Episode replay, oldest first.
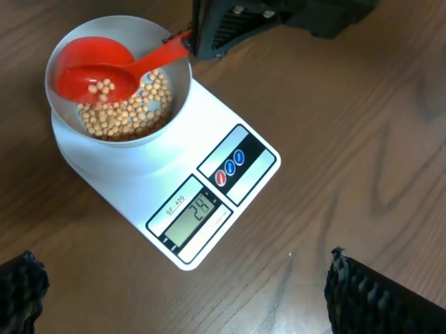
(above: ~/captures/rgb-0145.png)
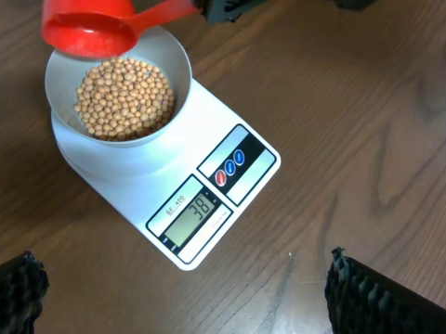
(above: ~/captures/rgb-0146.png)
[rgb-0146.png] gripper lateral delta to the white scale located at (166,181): Left 2.0 centimetres
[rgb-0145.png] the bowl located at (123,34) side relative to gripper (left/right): Left
